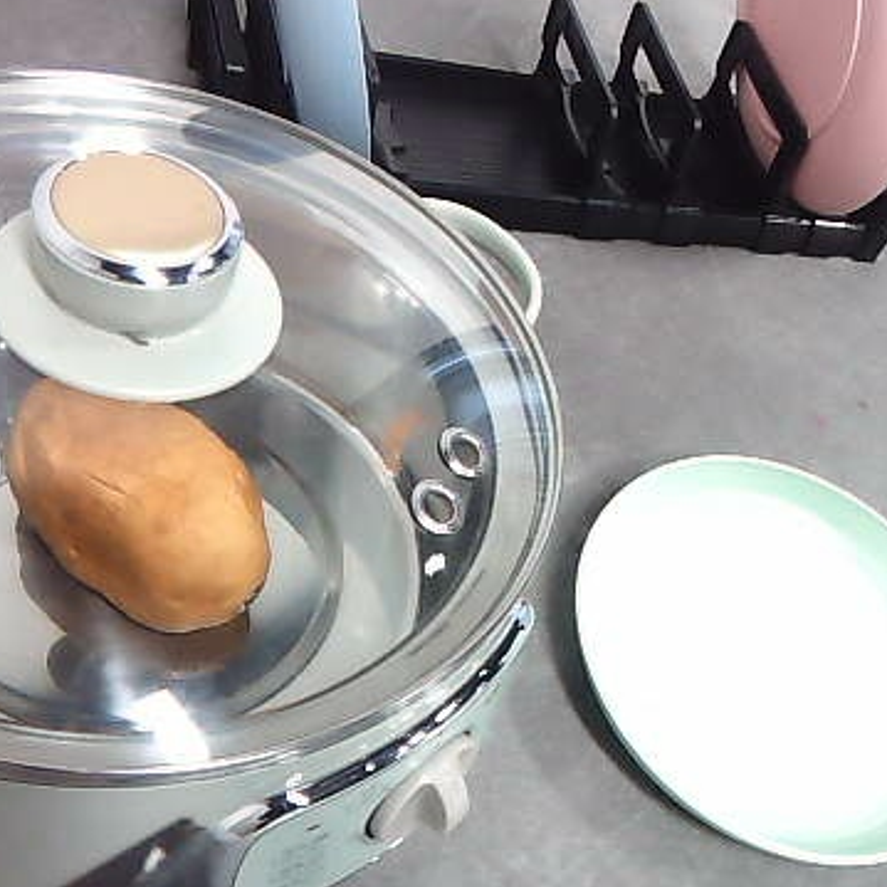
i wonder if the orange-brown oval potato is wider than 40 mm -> yes
